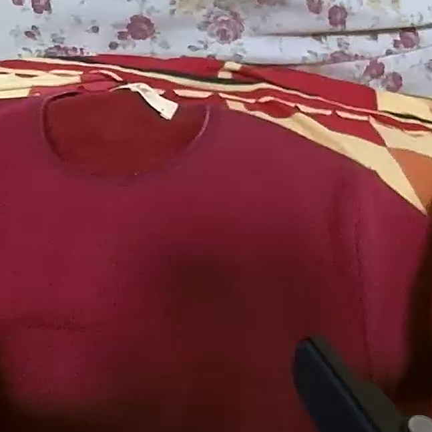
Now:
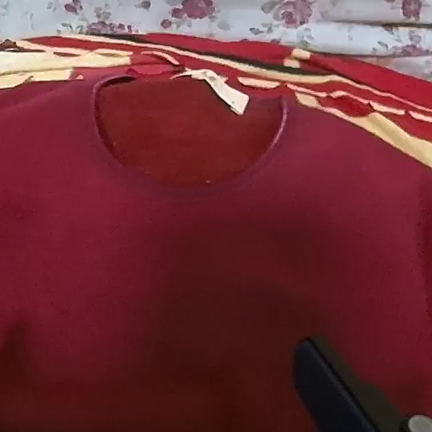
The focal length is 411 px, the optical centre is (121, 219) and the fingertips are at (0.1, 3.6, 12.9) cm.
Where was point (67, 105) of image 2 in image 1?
[23, 116]
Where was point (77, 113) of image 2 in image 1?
[31, 123]
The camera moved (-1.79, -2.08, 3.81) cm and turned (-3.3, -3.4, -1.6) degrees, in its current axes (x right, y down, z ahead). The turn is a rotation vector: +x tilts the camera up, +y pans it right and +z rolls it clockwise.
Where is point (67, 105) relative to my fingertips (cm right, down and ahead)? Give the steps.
Match in image 1: (23, 116)
Lens distortion: too large to triangulate
Depth by eye ~ 20.5 cm
Right of the camera ~ -2.8 cm
Down from the camera ~ -5.9 cm
From the fingertips = (right, down, depth) - fingertips = (-2.8, -5.9, 20.5) - (0.1, 3.6, 12.9) = (-2.9, -9.5, 7.6) cm
Between the fingers? no
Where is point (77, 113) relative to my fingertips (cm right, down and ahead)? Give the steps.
Match in image 1: (31, 123)
Lens distortion: too large to triangulate
Depth by eye ~ 20.1 cm
Right of the camera = (x - centre x) * depth / focal length = (77 - 121) * 20.1 / 411 = -2.2 cm
Down from the camera = (y - centre y) * depth / focal length = (113 - 219) * 20.1 / 411 = -5.2 cm
From the fingertips = (right, down, depth) - fingertips = (-2.2, -5.2, 20.1) - (0.1, 3.6, 12.9) = (-2.3, -8.8, 7.2) cm
Between the fingers? no
